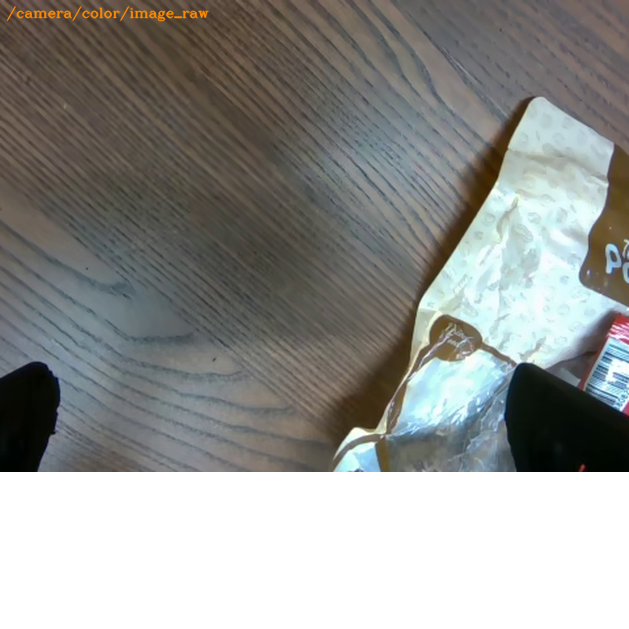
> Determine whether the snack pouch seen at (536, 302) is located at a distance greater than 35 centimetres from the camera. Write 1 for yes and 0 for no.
0
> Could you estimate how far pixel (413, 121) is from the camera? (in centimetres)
Around 18.3 centimetres.
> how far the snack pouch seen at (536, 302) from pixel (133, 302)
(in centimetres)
Around 17.5 centimetres.
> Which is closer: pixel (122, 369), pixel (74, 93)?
Pixel (74, 93).
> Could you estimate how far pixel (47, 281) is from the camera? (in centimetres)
Around 18.1 centimetres.
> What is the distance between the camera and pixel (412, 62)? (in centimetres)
Around 17.7 centimetres.
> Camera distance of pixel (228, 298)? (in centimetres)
Around 19.2 centimetres.
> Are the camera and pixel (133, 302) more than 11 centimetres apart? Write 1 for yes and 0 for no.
1
